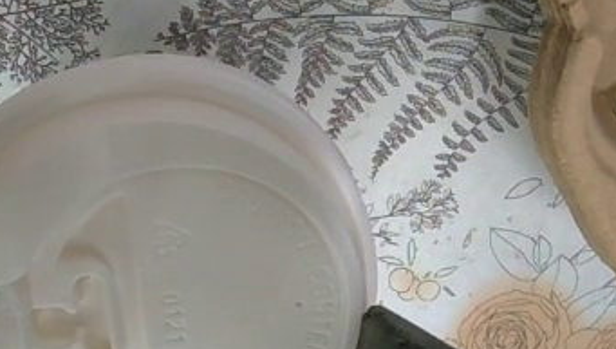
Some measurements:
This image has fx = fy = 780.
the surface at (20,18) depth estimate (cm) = 23
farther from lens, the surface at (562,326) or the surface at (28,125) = surface at (562,326)
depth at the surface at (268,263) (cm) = 14
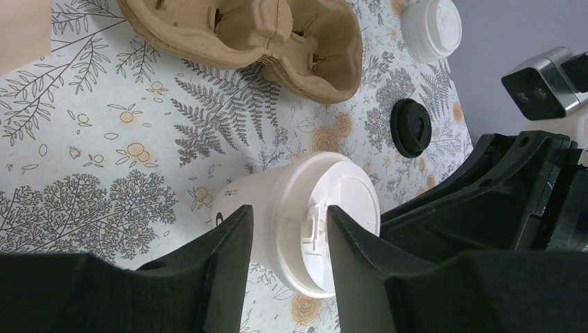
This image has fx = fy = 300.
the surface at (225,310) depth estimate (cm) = 9
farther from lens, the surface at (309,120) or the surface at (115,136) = surface at (309,120)
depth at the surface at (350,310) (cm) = 9
